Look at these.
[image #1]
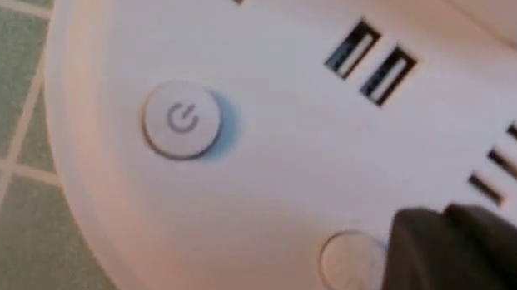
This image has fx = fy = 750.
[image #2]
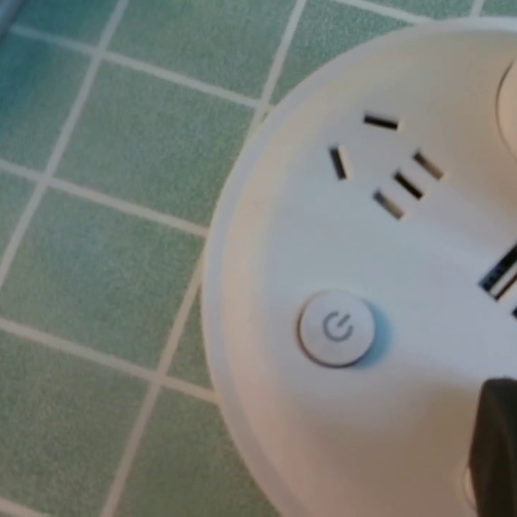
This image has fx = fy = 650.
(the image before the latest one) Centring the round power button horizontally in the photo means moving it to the right.
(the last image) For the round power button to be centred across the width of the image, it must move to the left.
